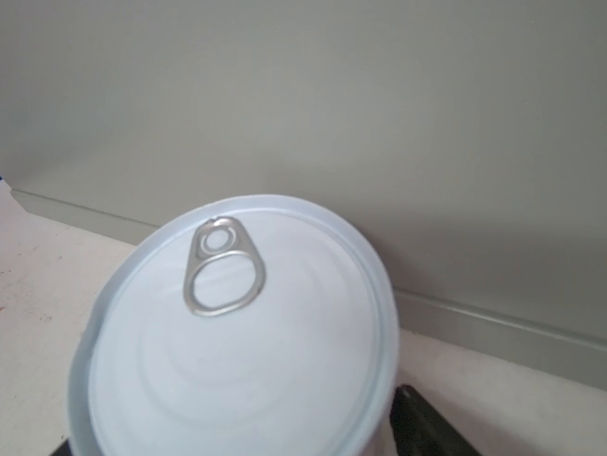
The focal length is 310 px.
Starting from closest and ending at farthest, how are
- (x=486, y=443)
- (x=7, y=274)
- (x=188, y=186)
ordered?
(x=486, y=443), (x=188, y=186), (x=7, y=274)

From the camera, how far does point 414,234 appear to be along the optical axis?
0.320ft

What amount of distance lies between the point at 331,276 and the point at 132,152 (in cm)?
9.9

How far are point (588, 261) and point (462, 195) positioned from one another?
3.2 cm

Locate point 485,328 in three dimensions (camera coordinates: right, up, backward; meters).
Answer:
(0.059, -0.031, -0.113)

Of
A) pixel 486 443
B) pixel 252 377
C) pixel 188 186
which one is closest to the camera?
pixel 252 377

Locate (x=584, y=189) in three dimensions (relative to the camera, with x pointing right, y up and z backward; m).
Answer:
(0.057, 0.007, -0.073)

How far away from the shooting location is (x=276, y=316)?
2.79 inches

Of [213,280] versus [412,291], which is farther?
[412,291]

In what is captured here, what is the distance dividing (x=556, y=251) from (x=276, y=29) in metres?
0.084

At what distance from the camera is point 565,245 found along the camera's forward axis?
0.083 m

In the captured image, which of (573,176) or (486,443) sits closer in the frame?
(573,176)

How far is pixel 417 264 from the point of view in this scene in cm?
10.5

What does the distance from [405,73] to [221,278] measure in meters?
0.061

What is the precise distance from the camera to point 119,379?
0.211ft

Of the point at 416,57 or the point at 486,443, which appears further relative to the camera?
the point at 486,443

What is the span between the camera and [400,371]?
118mm

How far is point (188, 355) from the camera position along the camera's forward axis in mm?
67

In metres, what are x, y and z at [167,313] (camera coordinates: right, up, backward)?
(-0.034, -0.020, -0.074)

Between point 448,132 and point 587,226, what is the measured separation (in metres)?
0.036

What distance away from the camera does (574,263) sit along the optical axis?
8.6 cm

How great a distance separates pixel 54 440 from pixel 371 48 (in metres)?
0.165

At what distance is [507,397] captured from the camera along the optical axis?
11.1 cm
